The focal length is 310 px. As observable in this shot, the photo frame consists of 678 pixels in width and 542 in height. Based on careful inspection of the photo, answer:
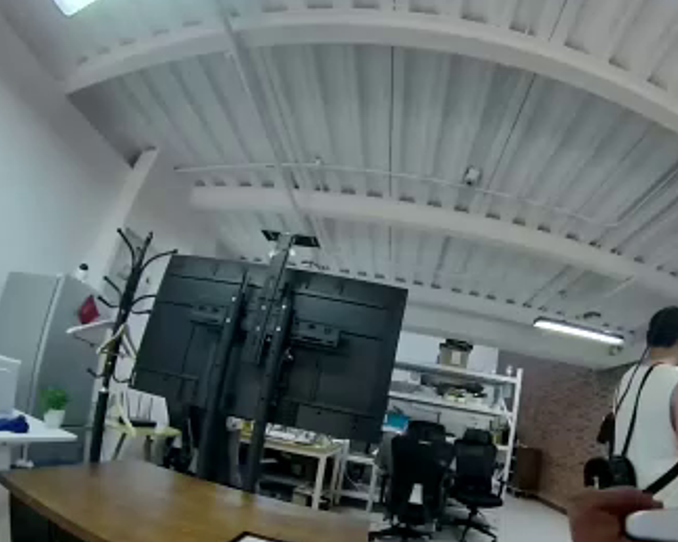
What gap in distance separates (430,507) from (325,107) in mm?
3034

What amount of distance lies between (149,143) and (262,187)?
1087 mm

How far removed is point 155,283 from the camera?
2.90 m

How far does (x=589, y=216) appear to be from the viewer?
2.22 m

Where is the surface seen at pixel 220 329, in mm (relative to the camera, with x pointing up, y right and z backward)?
(-237, -527, -1387)

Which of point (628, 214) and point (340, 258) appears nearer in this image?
point (628, 214)

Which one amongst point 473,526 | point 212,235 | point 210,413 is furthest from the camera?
point 212,235

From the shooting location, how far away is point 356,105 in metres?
2.14

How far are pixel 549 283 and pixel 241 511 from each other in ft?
12.15

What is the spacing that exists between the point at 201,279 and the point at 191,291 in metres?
0.08

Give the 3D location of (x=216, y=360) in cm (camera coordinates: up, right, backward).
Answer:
(-33.1, -49.2, -120.8)

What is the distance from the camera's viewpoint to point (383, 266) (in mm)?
3999

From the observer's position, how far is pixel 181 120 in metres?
2.52

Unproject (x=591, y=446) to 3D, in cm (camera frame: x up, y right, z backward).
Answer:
(-230.4, 366.6, -319.7)

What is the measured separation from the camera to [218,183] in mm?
3256

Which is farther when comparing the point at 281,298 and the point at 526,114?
the point at 526,114

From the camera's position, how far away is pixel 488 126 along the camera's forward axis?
194.9cm

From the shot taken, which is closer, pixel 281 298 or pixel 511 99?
pixel 281 298

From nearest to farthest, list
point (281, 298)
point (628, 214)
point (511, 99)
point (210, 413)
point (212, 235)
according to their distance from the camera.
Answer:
point (210, 413)
point (281, 298)
point (511, 99)
point (628, 214)
point (212, 235)

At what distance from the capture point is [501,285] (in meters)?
3.64

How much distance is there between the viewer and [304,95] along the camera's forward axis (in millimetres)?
2167

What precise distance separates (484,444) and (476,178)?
9.011 ft

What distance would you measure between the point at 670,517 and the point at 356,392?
1169 mm
